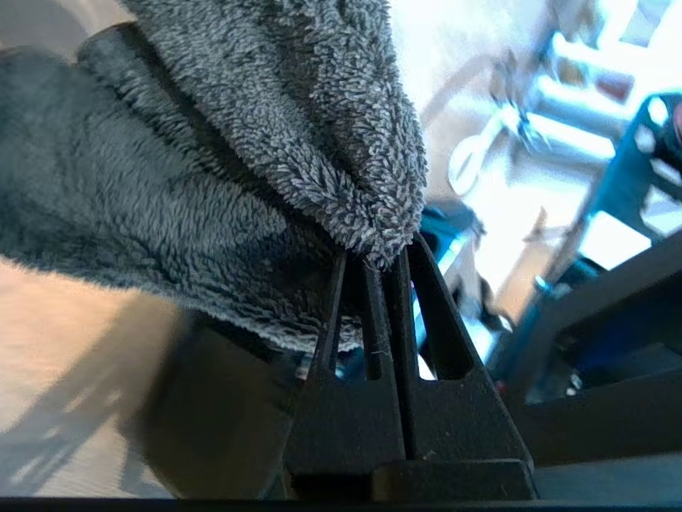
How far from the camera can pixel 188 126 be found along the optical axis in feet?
0.463

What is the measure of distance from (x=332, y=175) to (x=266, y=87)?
0.107 ft

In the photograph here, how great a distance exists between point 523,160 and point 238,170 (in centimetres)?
160.7

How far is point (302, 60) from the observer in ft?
0.401

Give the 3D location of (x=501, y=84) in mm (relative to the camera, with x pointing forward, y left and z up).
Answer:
(1131, -391, 418)

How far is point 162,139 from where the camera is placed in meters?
0.144

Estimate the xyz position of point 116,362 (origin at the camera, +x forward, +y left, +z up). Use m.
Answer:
(0.529, 0.257, -0.121)

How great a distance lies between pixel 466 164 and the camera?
3.873ft

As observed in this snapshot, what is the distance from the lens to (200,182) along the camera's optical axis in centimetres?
13.8

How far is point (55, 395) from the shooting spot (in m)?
0.476

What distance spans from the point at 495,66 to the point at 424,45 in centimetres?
38.5

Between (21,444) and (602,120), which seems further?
(602,120)

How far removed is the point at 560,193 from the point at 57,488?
1618 millimetres

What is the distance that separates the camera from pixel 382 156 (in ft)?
0.379

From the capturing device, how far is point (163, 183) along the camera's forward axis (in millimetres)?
141

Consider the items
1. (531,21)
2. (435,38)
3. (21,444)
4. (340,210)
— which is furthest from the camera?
(531,21)

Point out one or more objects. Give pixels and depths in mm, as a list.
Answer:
- cloth [192,177]: 139 mm

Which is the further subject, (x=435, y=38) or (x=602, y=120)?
(x=602, y=120)
